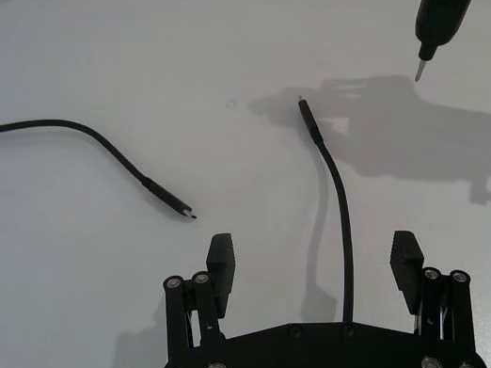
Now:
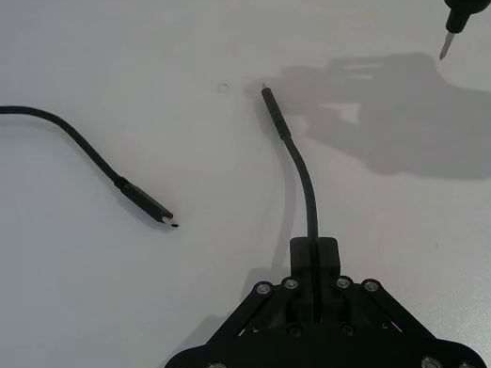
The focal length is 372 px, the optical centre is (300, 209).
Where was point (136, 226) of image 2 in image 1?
[161, 218]
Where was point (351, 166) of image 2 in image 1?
[343, 169]
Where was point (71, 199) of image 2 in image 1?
[103, 195]
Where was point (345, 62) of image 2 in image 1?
[337, 83]
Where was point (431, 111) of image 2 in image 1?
[410, 124]
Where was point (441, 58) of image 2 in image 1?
[416, 81]
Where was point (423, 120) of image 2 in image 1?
[404, 131]
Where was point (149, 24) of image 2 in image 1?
[165, 48]
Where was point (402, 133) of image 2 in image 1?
[385, 142]
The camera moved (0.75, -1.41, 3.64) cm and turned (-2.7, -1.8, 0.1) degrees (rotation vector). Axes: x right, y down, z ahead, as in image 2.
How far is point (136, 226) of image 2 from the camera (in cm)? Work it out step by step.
Match in image 1: (161, 218)
Lens distortion: small
Corrected for the turn = (161, 218) rotated by (2.7, 1.8, -0.1) degrees = (174, 201)
Shift in x = 174 - 136 = 38 px
Pixels from centre = 174 - 300 = -126 px
Depth = (focal length · move right - pixels from centre · move ahead) / shift = (372 · 0.75 - (-126) · 3.64) / 38 = (279 - (-458.64)) / 38 = 737.64 / 38 = 19.4 cm
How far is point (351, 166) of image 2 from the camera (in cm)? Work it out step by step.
Match in image 1: (343, 169)
Lens distortion: small
Corrected for the turn = (343, 169) rotated by (2.7, 1.8, -0.1) degrees = (355, 151)
Shift in y = 151 - 166 = -15 px
Pixels from centre = 151 - 209 = -58 px
Depth = (focal length · move down - pixels from centre · move ahead) / shift = (372 · (-1.41) - (-58) · 3.64) / (-15) = (-524.52 - (-211.12)) / (-15) = -313.4 / (-15) = 20.9 cm
